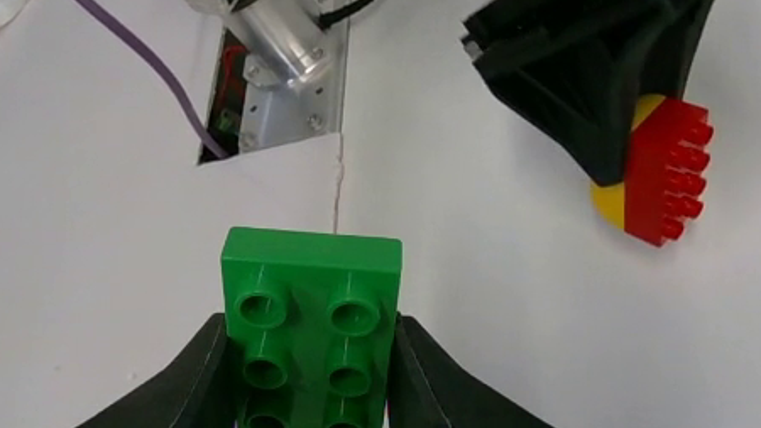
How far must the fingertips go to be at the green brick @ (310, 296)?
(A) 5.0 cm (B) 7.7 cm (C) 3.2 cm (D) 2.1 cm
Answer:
(C)
